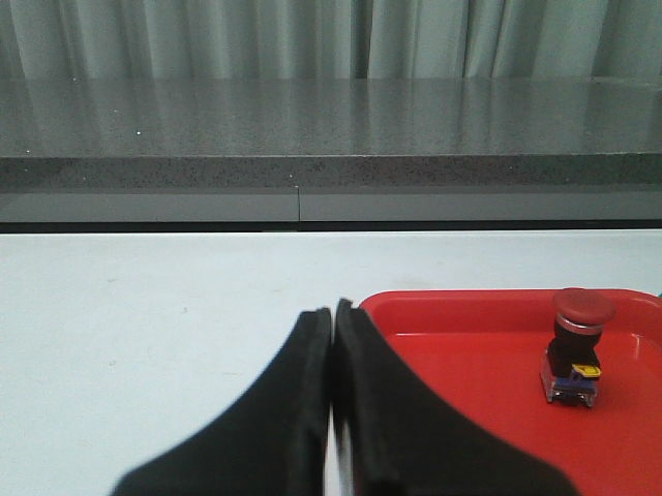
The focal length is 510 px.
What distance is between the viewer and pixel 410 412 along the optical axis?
0.236 ft

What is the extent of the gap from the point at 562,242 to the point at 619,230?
0.281ft

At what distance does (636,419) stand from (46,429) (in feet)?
1.310

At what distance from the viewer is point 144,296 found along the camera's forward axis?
0.498m

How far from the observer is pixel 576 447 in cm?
32.4

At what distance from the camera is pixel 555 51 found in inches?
48.18

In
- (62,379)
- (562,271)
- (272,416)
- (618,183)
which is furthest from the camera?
(618,183)

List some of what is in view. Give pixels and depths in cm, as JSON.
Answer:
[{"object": "red tray", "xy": [502, 398], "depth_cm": 36.4}, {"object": "bare bench", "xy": [156, 342], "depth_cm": 43.2}]

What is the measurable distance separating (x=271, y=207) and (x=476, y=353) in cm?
31.9

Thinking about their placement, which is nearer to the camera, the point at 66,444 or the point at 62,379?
the point at 66,444

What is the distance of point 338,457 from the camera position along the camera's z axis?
0.336 feet

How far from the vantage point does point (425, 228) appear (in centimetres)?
64.3

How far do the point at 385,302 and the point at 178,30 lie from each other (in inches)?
38.08

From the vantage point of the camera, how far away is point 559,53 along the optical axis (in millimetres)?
1222

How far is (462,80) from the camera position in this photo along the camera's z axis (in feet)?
3.606

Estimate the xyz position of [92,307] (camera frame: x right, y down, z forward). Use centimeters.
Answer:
(-22.6, 7.8, 48.2)

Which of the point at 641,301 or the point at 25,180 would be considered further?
the point at 25,180

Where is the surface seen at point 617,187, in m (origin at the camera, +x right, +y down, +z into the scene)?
(0.336, -0.044, 0.603)
